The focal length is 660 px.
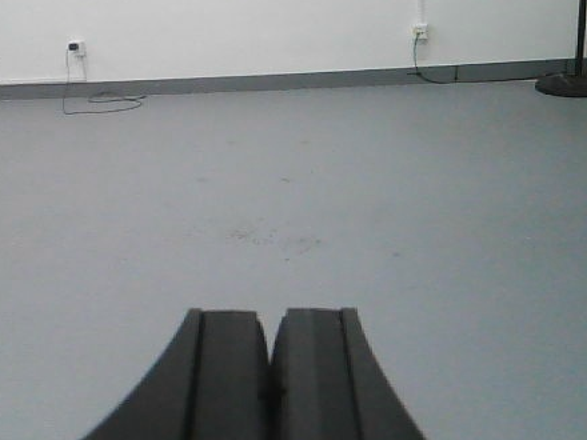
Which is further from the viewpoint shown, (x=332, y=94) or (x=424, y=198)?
(x=332, y=94)

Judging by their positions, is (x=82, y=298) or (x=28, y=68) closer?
(x=82, y=298)

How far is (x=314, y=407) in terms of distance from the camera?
0.396 ft

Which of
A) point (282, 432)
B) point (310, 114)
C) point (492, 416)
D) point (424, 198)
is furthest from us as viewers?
point (310, 114)

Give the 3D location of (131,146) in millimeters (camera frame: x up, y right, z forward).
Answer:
(350, -767, 3081)

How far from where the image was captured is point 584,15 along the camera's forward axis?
3300 millimetres

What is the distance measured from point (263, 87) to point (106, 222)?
1.773 m

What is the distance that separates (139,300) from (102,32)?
2.463m

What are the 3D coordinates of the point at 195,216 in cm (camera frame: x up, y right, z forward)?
(1.2, -34.9, 232.7)

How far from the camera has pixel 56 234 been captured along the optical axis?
7.428 feet

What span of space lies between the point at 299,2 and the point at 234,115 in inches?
30.44

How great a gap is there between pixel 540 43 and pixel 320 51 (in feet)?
3.874

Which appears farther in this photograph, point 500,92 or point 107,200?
point 500,92

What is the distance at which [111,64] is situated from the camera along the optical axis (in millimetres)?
3875

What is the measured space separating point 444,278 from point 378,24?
215.4cm

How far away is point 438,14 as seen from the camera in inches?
139.96

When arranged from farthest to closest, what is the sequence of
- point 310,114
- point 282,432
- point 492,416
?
point 310,114 → point 492,416 → point 282,432

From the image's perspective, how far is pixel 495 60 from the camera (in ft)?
11.886

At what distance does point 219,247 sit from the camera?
2.102 meters

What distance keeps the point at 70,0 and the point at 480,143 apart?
97.36 inches

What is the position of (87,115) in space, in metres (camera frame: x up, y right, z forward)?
(0.579, -1.140, 3.594)

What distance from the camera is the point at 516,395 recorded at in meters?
1.430

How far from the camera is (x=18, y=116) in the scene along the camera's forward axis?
11.997 ft
